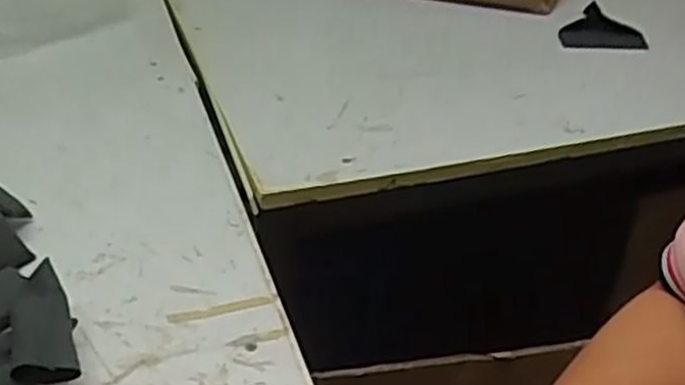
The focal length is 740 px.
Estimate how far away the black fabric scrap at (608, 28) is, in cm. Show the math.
Endpoints: (557, 36), (644, 37)
Actual size ≈ 10.8 cm
Size in pixels = sqrt((644 - 557)^2 + (37 - 36)^2) = 87 px
Distance from the camera = focal length * actual size / size in pixels = 740 * 10.8 / 87 = 91.9 cm
